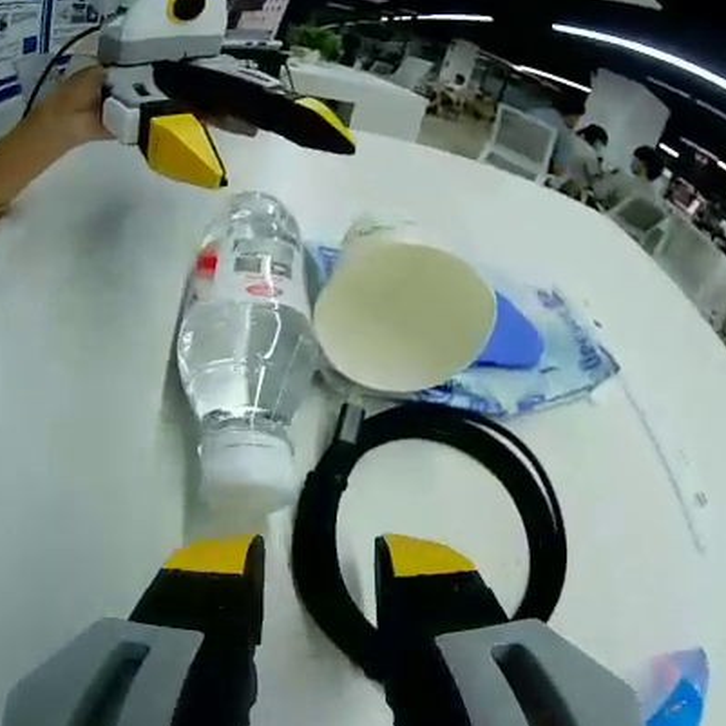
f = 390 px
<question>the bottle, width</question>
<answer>55 millimetres</answer>
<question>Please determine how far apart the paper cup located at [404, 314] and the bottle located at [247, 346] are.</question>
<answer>64 millimetres</answer>
